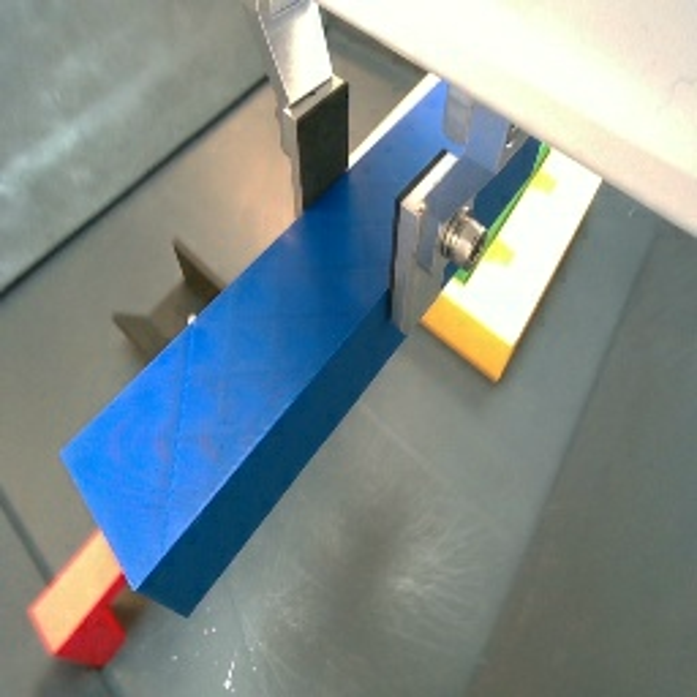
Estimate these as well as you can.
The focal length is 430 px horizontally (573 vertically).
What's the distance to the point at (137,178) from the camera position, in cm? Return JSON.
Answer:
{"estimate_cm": 54.0}
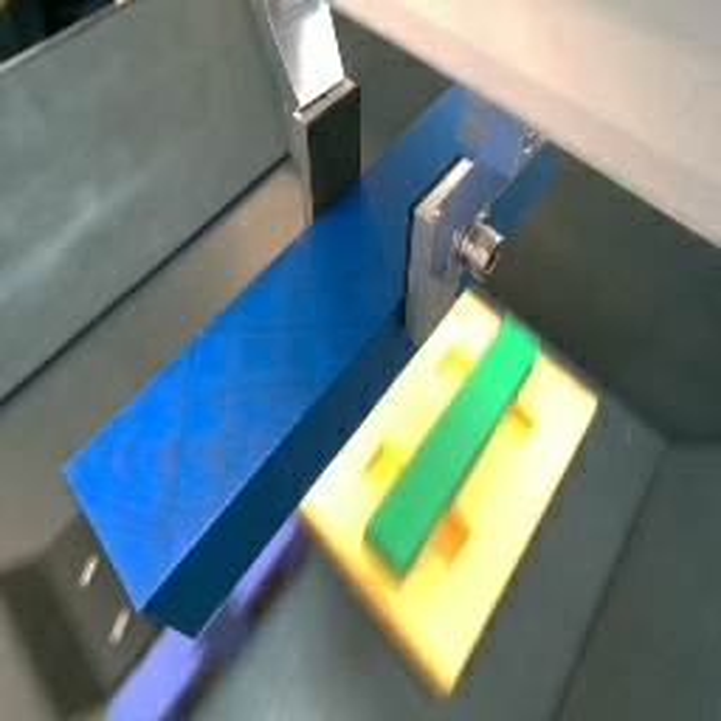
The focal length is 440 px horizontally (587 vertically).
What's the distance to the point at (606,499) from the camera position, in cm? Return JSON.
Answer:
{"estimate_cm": 41.6}
